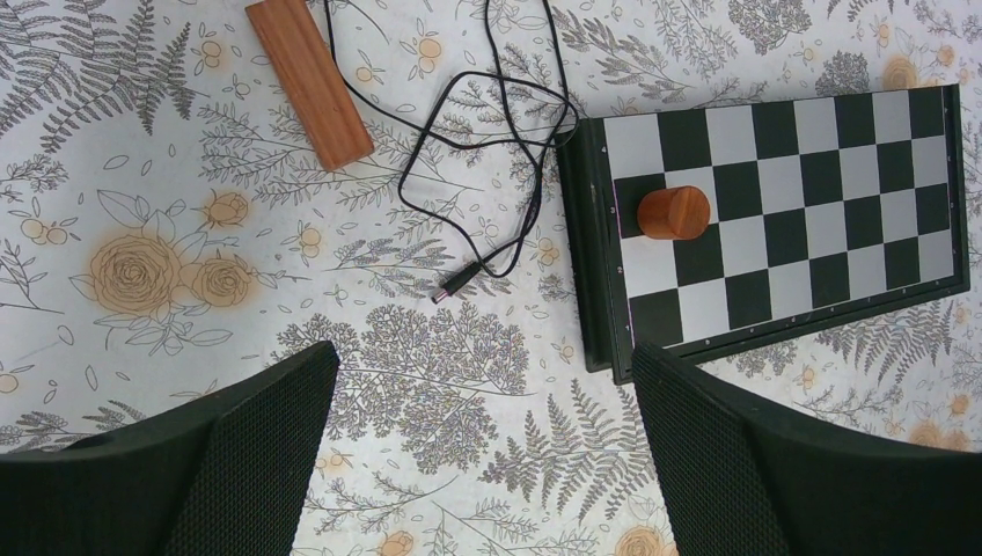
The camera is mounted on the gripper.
If the items were listed from top to bottom as they appear in the image, would the wooden cylinder at (x=673, y=211) come after the wooden block at (x=284, y=26)?
(A) no
(B) yes
B
If the wooden block at (x=284, y=26) tows the wooden cylinder at (x=673, y=211) behind it, which way is the pair heading in the image, right or left?
(A) left
(B) right
A
Shove the wooden cylinder at (x=673, y=211) away from the wooden block at (x=284, y=26): does it go right or left in this picture?
(A) left
(B) right
B
Turn the image upside down: which of the wooden block at (x=284, y=26) or the wooden cylinder at (x=673, y=211) would now appear higher?
(A) the wooden block
(B) the wooden cylinder
B
